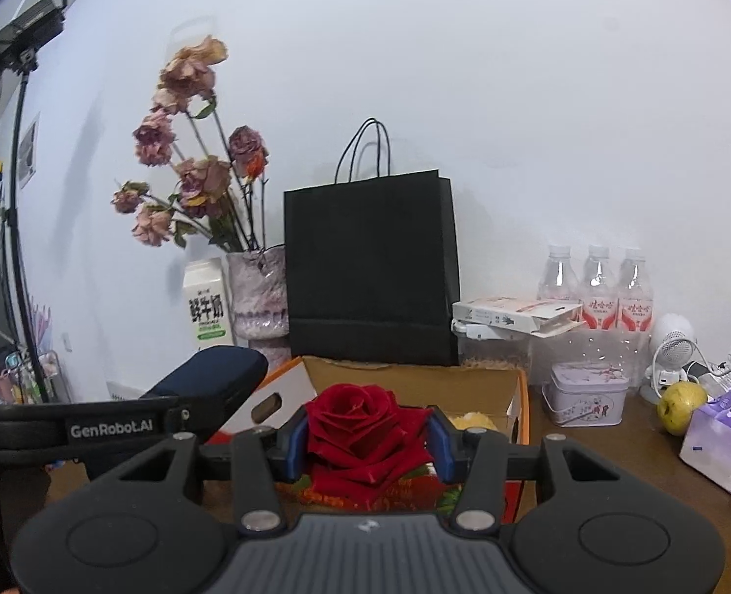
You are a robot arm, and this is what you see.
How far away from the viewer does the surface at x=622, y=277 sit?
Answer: 17.4 in
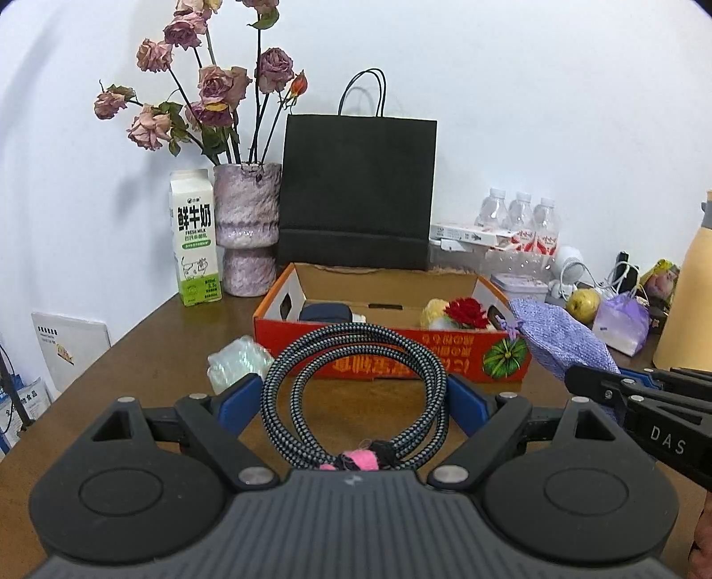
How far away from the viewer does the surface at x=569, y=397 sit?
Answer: 13.1 in
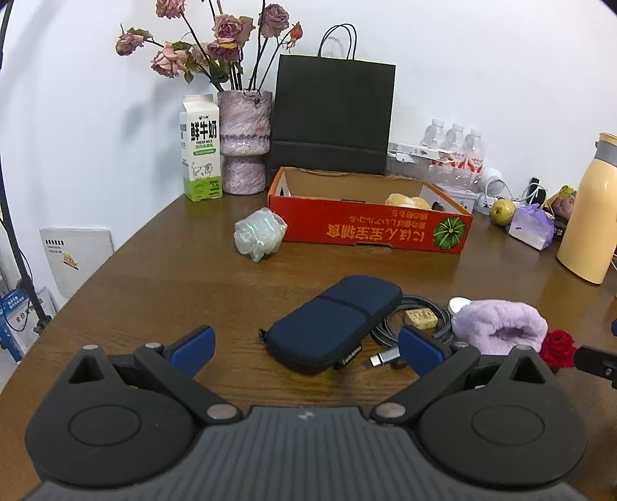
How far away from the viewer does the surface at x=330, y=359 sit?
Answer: 8.0 in
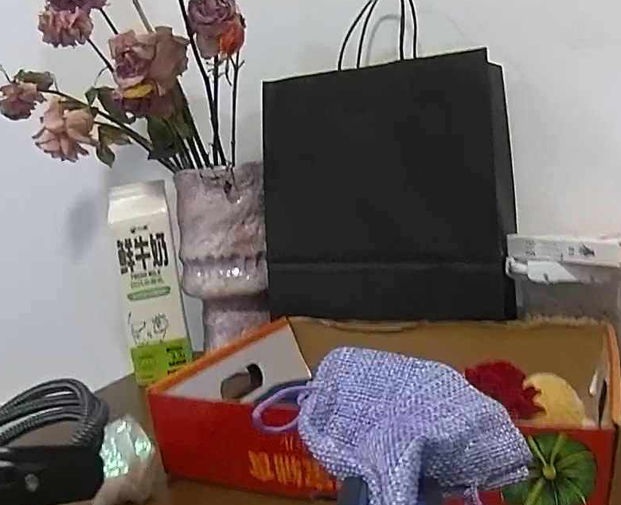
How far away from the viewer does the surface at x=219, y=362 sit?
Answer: 19.7 in
